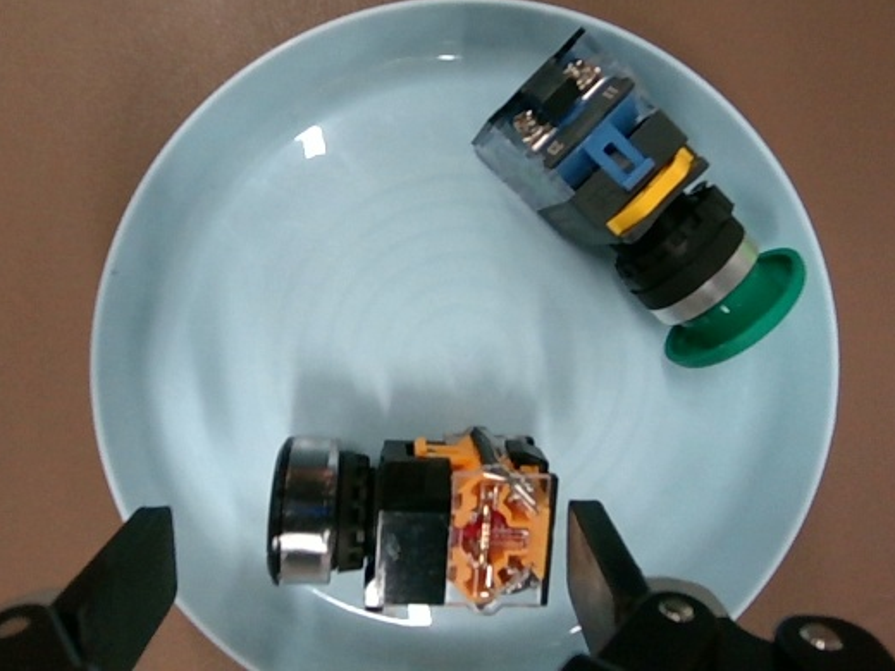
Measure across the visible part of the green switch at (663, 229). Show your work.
True span ≈ 7.9 cm
Opposite edges: (524, 82), (764, 336)
Span in the image = √((764 - 524)² + (336 - 82)²) = 349 px
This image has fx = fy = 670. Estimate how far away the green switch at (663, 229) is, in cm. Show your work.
Distance from the camera = focal length × true span / span in the image = 670 × 7.9 / 349 = 15.2 cm
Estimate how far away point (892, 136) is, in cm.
18.1
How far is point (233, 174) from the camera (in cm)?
17.4
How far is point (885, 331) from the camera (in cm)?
18.4
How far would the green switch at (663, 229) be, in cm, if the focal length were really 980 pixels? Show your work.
Distance from the camera = focal length × true span / span in the image = 980 × 7.9 / 349 = 22.2 cm
